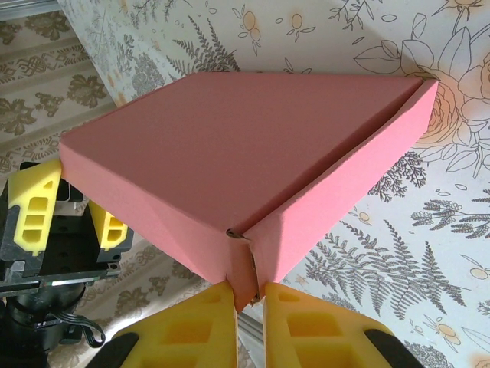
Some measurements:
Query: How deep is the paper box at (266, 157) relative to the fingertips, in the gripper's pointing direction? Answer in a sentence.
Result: Depth-wise, along the approach, the paper box at (266, 157) lies in front of the fingers by 4 cm.
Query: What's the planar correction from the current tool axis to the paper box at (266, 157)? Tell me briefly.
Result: Shift 1 cm to the right and 3 cm up.
